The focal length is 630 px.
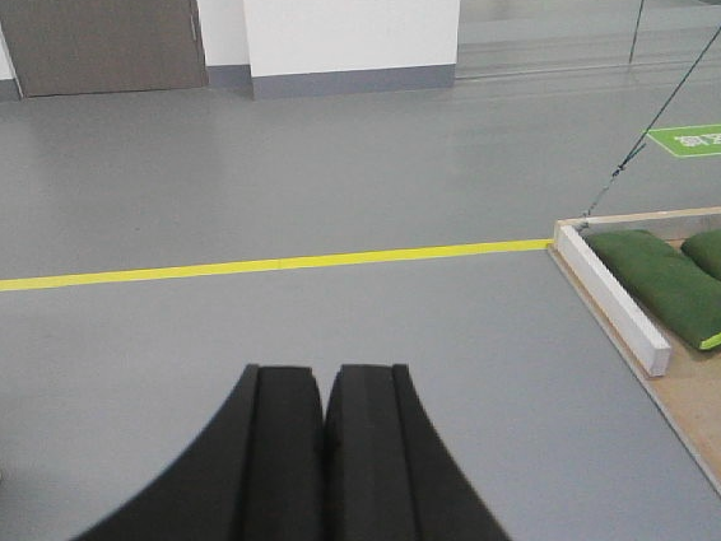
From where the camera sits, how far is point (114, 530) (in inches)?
3.13

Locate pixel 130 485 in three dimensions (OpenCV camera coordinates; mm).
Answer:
(-424, 397, 1161)

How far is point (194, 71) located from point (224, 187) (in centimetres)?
117.4

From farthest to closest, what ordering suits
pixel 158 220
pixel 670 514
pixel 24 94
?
1. pixel 24 94
2. pixel 158 220
3. pixel 670 514

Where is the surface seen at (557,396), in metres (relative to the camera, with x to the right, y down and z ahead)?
(0.402, 0.258, 1.329)

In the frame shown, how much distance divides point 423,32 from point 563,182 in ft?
3.68

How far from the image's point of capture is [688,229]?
1.75m

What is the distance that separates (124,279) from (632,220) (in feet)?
4.57

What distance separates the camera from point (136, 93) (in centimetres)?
305.7

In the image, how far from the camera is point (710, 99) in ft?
8.93

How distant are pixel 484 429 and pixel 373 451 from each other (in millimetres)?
1215

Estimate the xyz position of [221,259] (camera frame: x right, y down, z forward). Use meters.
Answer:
(-0.402, -0.033, 1.798)

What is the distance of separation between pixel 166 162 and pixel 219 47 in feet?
3.04

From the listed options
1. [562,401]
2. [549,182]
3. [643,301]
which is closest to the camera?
[562,401]

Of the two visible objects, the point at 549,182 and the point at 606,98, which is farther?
the point at 606,98

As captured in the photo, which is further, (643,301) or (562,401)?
(643,301)

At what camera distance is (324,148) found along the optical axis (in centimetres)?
243.1

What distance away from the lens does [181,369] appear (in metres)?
1.42

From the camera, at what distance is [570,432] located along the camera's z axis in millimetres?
1250

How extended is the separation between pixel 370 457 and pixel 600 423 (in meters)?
1.28

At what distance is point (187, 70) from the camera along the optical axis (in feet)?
10.00

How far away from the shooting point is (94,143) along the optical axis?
8.361 ft

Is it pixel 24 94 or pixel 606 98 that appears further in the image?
pixel 24 94
